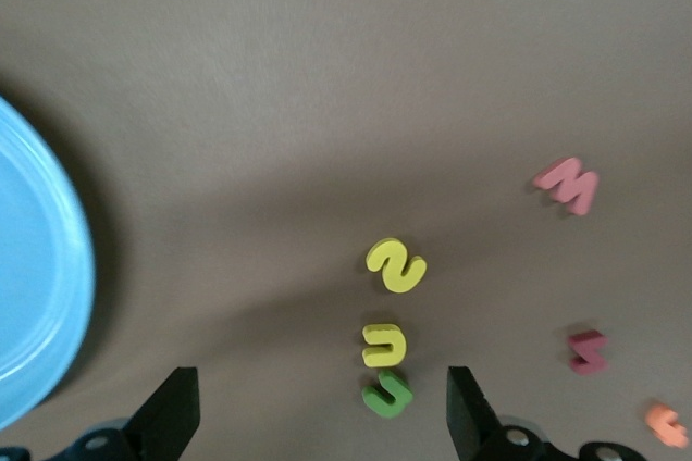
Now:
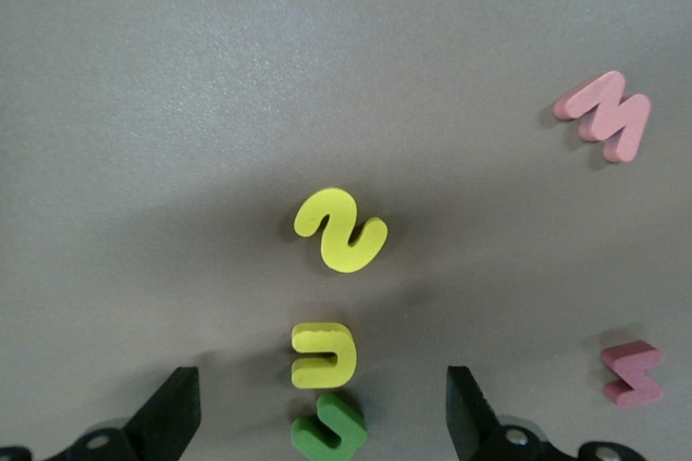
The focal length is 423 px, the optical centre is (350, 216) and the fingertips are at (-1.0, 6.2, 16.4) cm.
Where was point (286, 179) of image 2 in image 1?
[360, 234]
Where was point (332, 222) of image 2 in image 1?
[391, 261]
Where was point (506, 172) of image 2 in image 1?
[502, 223]
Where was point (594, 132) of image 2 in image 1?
[560, 197]
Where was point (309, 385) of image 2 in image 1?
[375, 364]
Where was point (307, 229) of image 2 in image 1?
[375, 267]
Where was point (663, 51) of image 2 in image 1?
[605, 141]
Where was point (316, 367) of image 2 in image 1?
[380, 353]
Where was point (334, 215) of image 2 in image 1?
[392, 257]
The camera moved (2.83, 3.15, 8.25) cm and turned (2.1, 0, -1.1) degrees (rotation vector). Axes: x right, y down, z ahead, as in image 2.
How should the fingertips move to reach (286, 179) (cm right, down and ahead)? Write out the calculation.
Match in image 1: (360, 234)
Lens distortion: small
Corrected for the turn = (360, 234) rotated by (-2.1, 0, 1.1) degrees = (360, 250)
Parallax in x = 360 - 286 = 74 px
Pixels from centre = 360 - 350 = 10 px
Depth = (focal length * move right - pixels from centre * move ahead) / parallax = (423 * 2.83 - 10 * 8.25) / 74 = (1197.09 - 82.5) / 74 = 1114.59 / 74 = 15.1 cm
Right of the camera = (x - centre x) * depth / focal length = (286 - 350) * 15.1 / 423 = -2.3 cm
Down from the camera = (y - centre y) * depth / focal length = (179 - 216) * 15.1 / 423 = -1.3 cm
Offset = (right, down, depth) - fingertips = (-2.3, -1.3, 15.1) - (-1.0, 6.2, 16.4) = (-1.3, -7.5, -1.3) cm
Between the fingers? no
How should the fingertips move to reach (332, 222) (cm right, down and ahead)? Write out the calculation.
Match in image 1: (391, 261)
Lens distortion: small
Corrected for the turn = (391, 261) rotated by (-2.1, 0, 1.1) degrees = (390, 278)
Parallax in x = 390 - 332 = 58 px
Pixels from centre = 390 - 350 = 40 px
Depth = (focal length * move right - pixels from centre * move ahead) / parallax = (423 * 2.83 - 40 * 8.25) / 58 = (1197.09 - 330) / 58 = 867.09 / 58 = 14.9 cm
Right of the camera = (x - centre x) * depth / focal length = (332 - 350) * 14.9 / 423 = -0.6 cm
Down from the camera = (y - centre y) * depth / focal length = (222 - 216) * 14.9 / 423 = 0.2 cm
Offset = (right, down, depth) - fingertips = (-0.6, 0.2, 14.9) - (-1.0, 6.2, 16.4) = (0.4, -6.0, -1.5) cm
Between the fingers? no
